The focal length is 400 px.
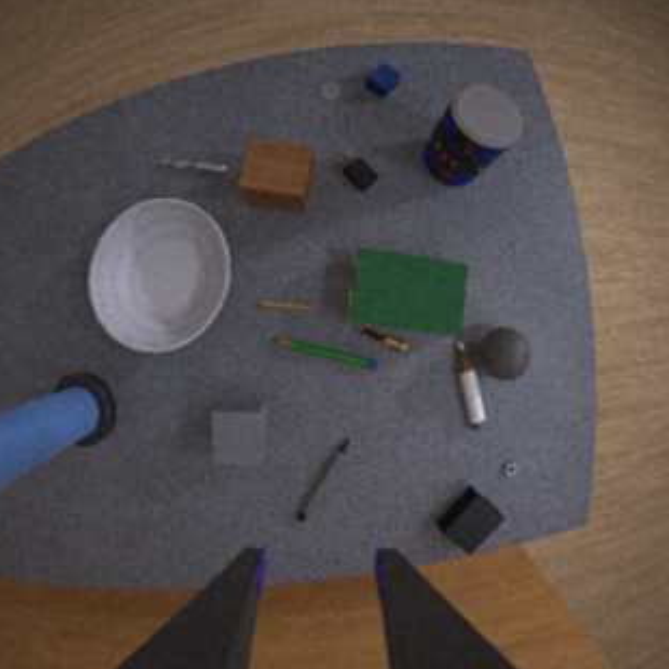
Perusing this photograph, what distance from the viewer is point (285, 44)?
107.8 cm

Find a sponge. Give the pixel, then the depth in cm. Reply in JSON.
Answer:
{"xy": [408, 292], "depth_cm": 38.7}

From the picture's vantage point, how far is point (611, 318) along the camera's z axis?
44.33 inches

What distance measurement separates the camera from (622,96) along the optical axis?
43.38 inches

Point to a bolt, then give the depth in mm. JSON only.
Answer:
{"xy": [387, 339], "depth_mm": 414}

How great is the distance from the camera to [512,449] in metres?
0.433

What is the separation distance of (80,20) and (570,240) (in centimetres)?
181.4

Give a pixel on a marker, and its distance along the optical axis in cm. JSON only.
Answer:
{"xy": [471, 391], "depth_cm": 41.2}

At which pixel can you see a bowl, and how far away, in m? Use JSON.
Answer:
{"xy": [158, 275], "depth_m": 0.414}

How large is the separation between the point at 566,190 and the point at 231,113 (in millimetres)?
400

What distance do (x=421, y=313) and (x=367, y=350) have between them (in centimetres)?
7.3

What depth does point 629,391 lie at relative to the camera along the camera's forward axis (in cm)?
113.6

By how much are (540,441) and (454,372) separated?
0.145 metres

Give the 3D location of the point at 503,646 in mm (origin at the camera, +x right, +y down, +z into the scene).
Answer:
(265, 443, 431)

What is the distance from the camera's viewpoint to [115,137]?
0.411 meters

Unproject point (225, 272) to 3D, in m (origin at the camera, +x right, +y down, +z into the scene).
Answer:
(-0.105, -0.062, 0.384)

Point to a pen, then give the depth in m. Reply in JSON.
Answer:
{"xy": [322, 482], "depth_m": 0.419}

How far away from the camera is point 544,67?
109.5cm

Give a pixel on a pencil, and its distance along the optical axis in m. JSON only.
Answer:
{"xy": [329, 352], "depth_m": 0.415}

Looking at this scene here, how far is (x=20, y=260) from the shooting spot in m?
0.413
